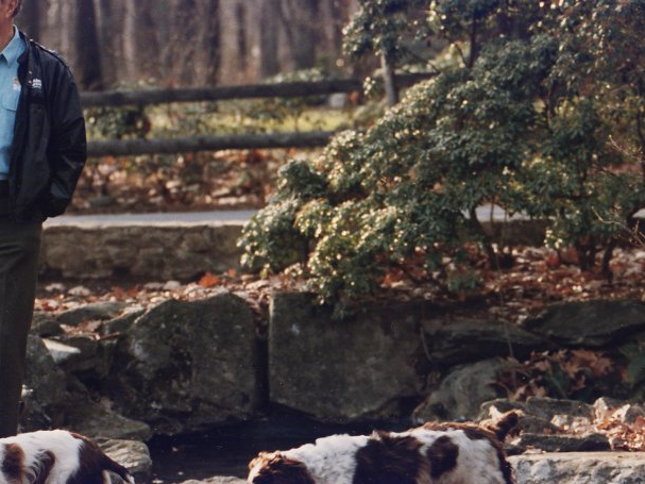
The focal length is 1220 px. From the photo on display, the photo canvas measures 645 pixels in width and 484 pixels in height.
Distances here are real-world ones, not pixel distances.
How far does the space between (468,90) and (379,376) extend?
7.78 ft

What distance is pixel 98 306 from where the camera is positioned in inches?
408

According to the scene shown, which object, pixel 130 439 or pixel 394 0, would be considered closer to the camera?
pixel 130 439

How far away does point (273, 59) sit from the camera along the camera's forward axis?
35.9 metres

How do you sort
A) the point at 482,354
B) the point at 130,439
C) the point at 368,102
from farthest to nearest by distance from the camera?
1. the point at 368,102
2. the point at 482,354
3. the point at 130,439

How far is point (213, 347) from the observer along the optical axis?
9.86 m

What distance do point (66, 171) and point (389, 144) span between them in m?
4.58

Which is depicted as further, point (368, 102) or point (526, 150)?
point (368, 102)

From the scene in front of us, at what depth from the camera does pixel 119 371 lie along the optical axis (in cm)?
972

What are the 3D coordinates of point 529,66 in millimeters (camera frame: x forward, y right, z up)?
(9521, 1605, 1358)

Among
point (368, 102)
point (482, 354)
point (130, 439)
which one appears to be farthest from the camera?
point (368, 102)

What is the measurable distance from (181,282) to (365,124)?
5.19 meters

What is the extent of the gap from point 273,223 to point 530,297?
2335 mm

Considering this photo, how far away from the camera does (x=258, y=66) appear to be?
131 feet

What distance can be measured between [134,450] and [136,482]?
35 cm

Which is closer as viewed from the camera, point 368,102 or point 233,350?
point 233,350

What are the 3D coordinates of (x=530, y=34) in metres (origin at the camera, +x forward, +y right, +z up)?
(10.52, 1.78, 1.77)

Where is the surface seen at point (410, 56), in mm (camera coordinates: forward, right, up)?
(11265, 810, 1699)

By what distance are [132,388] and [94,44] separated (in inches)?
357

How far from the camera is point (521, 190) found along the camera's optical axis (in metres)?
9.33

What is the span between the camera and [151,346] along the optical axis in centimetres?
978

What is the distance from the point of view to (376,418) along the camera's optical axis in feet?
31.4

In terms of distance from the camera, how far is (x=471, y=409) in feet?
30.4
